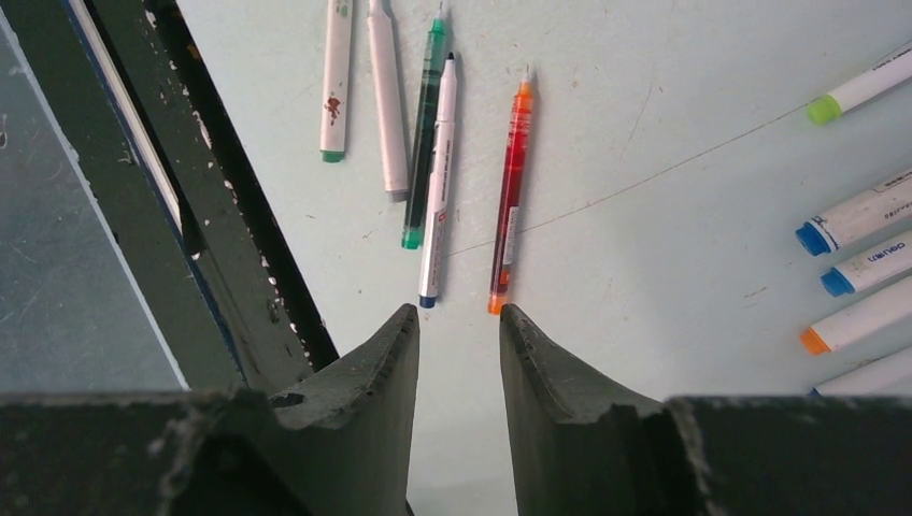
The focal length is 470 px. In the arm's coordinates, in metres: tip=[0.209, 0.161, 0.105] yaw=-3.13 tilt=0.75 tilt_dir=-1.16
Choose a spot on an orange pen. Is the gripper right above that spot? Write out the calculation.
Orange pen: at (521, 120)
Where the gripper would land: (525, 256)
Offset right in the picture ≈ -0.001 m
Offset up in the picture ≈ 0.067 m
Picture right, in the arm's axes = (cos(yaw), sin(yaw)) = (cos(-3.13), sin(-3.13)) = (-1.000, -0.012)
Picture up, in the arm's axes = (-sin(yaw), cos(yaw)) = (0.012, -1.000)
Move = offset right · picture right + offset up · picture up = -0.001 · (-1.000, -0.012) + 0.067 · (0.012, -1.000) = (0.002, -0.067) m
New position = tip + move = (0.209, 0.161) + (0.002, -0.067) = (0.211, 0.094) m
Distance to move = √(0.002² + (-0.067)²) = 0.067 m
Lined up (within 0.02 m)? 0.067 ≥ 0.02, so no
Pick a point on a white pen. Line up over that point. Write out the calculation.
White pen: at (444, 128)
Where the gripper would land: (525, 256)
Offset right in the picture ≈ -0.039 m
Offset up in the picture ≈ 0.064 m
Picture right, in the arm's axes = (cos(yaw), sin(yaw)) = (cos(-3.13), sin(-3.13)) = (-1.000, -0.012)
Picture up, in the arm's axes = (-sin(yaw), cos(yaw)) = (0.012, -1.000)
Move = offset right · picture right + offset up · picture up = -0.039 · (-1.000, -0.012) + 0.064 · (0.012, -1.000) = (0.040, -0.064) m
New position = tip + move = (0.209, 0.161) + (0.040, -0.064) = (0.249, 0.097) m
Distance to move = √(0.040² + (-0.064)²) = 0.075 m
Lined up before moving (within 0.02 m)? 0.075 ≥ 0.02, so no
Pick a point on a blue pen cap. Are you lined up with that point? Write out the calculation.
Blue pen cap: at (837, 285)
Where the gripper would land: (525, 256)
Offset right in the picture ≈ 0.132 m
Offset up in the picture ≈ -0.004 m
Picture right, in the arm's axes = (cos(yaw), sin(yaw)) = (cos(-3.13), sin(-3.13)) = (-1.000, -0.012)
Picture up, in the arm's axes = (-sin(yaw), cos(yaw)) = (0.012, -1.000)
Move = offset right · picture right + offset up · picture up = 0.132 · (-1.000, -0.012) + (-0.004) · (0.012, -1.000) = (-0.132, 0.002) m
New position = tip + move = (0.209, 0.161) + (-0.132, 0.002) = (0.077, 0.163) m
Distance to move = √((-0.132)² + 0.002²) = 0.132 m
Lined up (within 0.02 m)? 0.132 ≥ 0.02, so no
